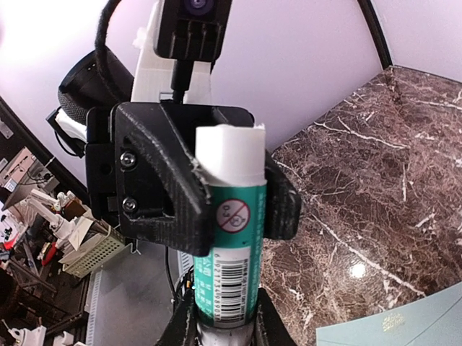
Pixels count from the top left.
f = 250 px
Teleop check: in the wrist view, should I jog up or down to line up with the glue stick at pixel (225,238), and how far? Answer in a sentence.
Viewed through the wrist-mounted camera, the glue stick at pixel (225,238) is displaced vertically from the gripper's boresight by 4.2cm up.
